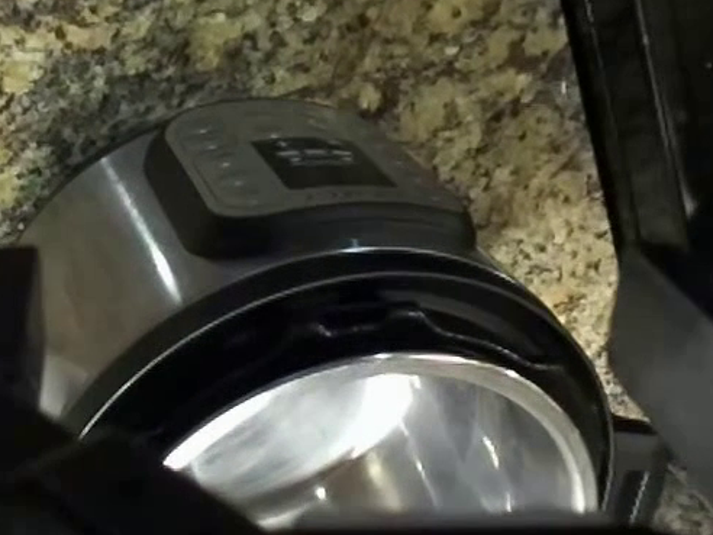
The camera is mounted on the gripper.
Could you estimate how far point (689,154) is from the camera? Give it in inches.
~22.6 inches
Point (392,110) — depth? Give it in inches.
~22.1 inches
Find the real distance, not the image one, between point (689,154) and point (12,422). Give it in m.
~0.514 meters
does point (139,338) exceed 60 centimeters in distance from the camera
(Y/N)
N
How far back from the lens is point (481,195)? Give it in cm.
~60.9 centimeters
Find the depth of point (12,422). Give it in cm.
~10.7 centimeters
